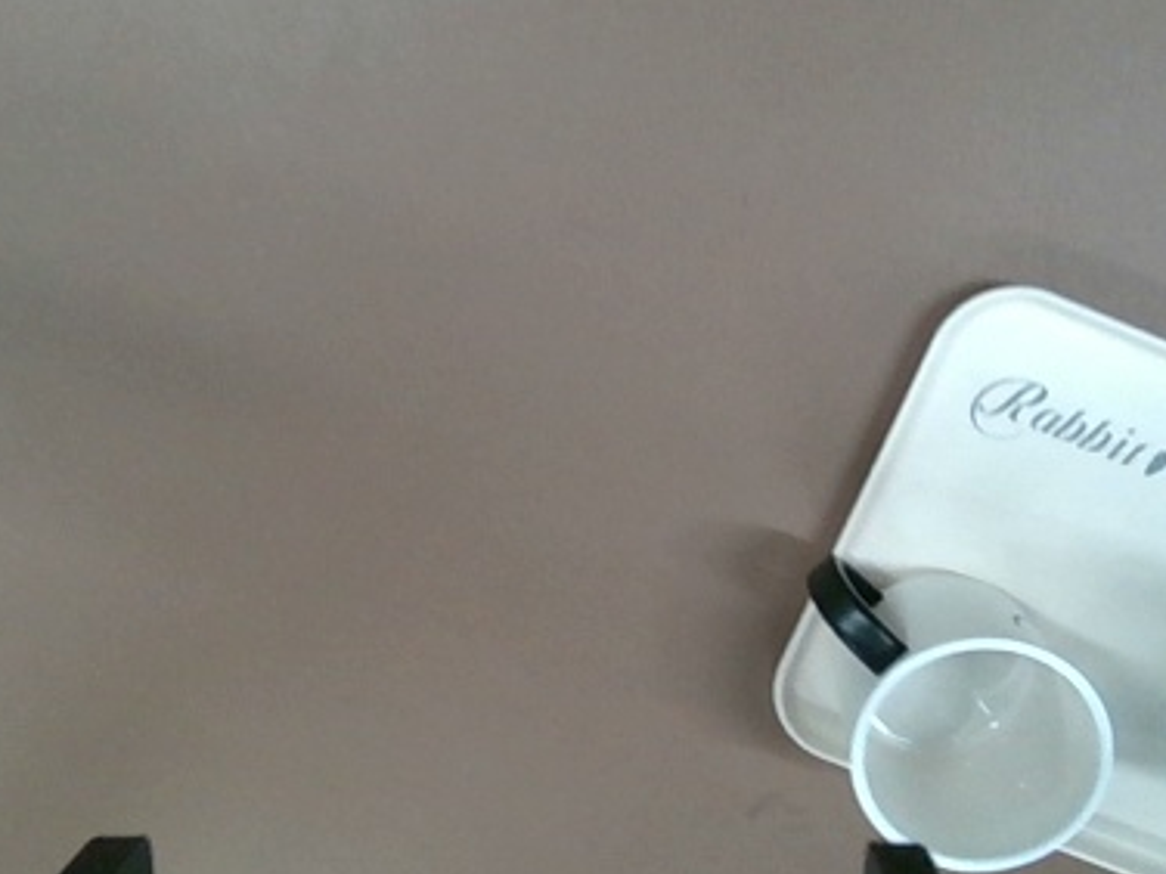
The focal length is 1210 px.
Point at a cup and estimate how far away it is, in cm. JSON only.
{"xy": [984, 732], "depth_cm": 53.3}
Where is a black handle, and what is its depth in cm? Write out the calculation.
Pixel: (845, 596)
Opposite edges: (814, 568), (901, 656)
Span in the image = sqrt((901 - 814)^2 + (656 - 568)^2) = 124 px
Real span ≈ 4.8 cm
Distance = focal length * real span / span in the image = 1210 * 4.8 / 124 = 46.8 cm
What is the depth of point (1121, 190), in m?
0.477
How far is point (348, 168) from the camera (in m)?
0.497
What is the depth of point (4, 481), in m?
0.542
